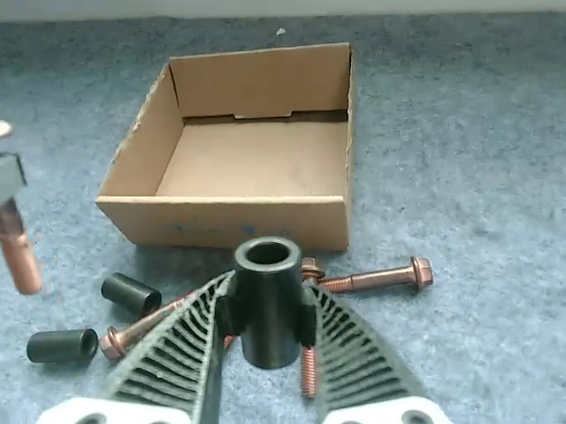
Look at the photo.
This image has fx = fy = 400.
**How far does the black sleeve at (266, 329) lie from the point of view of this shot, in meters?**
Roughly 0.112 m.

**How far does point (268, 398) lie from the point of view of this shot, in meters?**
Roughly 0.210 m.

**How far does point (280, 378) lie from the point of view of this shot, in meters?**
Roughly 0.215 m.

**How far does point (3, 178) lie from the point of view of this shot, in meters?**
Roughly 0.140 m.

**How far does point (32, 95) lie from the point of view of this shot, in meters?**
Roughly 0.435 m.

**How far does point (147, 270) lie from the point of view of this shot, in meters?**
Roughly 0.271 m.

